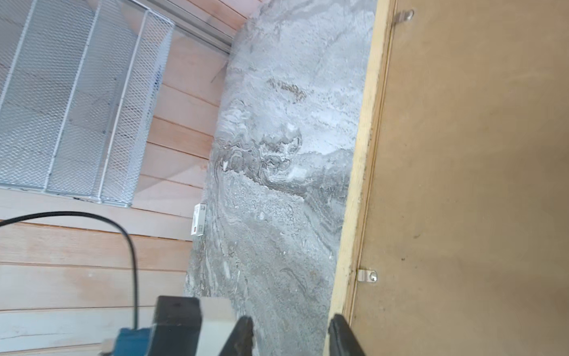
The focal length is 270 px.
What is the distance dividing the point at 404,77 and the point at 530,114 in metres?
0.090

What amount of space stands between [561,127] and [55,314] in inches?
28.51

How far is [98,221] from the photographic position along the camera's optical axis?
1.797ft

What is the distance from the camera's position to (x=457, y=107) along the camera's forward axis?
17.1cm

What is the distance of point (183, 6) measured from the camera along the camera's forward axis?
59.4 cm

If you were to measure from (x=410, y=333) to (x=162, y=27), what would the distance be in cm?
55.6

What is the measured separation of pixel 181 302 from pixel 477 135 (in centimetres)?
19.9

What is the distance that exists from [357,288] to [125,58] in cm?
50.2

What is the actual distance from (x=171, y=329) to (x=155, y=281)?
0.528 m

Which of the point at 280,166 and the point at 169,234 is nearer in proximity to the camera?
the point at 280,166

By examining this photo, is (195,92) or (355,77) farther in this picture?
(195,92)

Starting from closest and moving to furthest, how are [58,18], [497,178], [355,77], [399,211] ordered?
[497,178] < [399,211] < [355,77] < [58,18]

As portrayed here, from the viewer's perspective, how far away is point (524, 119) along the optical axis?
14.1 centimetres

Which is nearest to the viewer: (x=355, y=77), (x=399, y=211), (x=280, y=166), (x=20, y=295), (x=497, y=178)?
(x=497, y=178)

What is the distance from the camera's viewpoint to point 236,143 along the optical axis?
19.05 inches

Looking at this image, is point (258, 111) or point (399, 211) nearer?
point (399, 211)

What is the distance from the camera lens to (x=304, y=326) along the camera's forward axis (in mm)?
257

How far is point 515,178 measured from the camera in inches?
5.49

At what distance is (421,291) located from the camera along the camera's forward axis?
16.7 centimetres

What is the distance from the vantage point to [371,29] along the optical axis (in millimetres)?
267

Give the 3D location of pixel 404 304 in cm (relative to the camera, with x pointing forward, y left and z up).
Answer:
(17.4, -7.7, -7.6)

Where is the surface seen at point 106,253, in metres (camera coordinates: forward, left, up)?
(0.555, 0.359, -0.142)

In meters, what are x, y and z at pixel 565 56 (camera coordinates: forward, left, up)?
(0.133, -0.141, 0.057)
